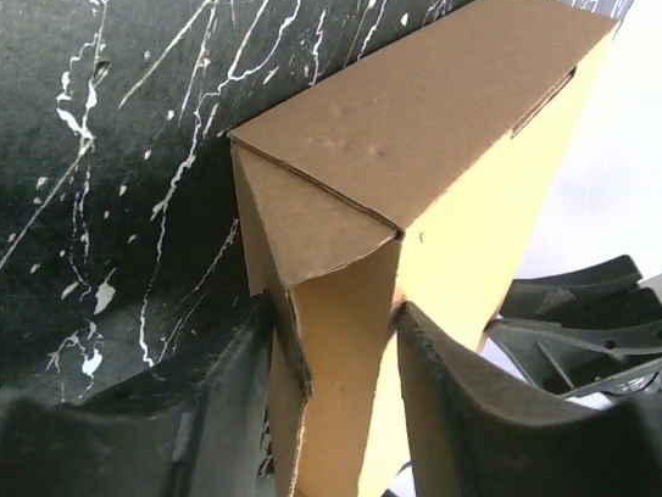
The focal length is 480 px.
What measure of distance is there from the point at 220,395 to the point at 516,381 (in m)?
0.053

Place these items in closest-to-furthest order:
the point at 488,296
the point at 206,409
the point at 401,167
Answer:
the point at 206,409
the point at 401,167
the point at 488,296

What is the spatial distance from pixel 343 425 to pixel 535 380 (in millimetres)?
219

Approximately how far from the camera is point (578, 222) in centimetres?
69.7

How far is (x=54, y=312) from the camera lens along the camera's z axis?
0.384 feet

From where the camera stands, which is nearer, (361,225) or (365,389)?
(361,225)

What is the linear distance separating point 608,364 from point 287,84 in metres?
0.300

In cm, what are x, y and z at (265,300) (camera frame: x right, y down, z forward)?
(-1.9, 1.5, 13.8)

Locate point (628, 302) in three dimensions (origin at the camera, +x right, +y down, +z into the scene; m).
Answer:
(0.219, 0.040, 0.345)

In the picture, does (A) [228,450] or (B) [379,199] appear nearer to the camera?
(A) [228,450]

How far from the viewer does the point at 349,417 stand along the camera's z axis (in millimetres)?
175

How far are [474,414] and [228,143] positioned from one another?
10.3 centimetres

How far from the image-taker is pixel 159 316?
5.87 inches

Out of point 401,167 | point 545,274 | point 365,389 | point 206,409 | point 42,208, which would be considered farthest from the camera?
point 545,274

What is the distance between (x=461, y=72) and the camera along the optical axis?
0.541ft

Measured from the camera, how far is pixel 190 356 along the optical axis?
95 millimetres

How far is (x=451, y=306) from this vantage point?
19.4 centimetres

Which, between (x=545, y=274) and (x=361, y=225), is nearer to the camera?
(x=361, y=225)

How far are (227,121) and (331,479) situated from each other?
0.584 feet

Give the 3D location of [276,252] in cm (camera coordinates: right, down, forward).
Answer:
(-1.3, 0.1, 11.0)

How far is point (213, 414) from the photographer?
84mm

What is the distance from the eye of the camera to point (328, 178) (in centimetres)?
12.2

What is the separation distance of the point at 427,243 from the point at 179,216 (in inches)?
2.74
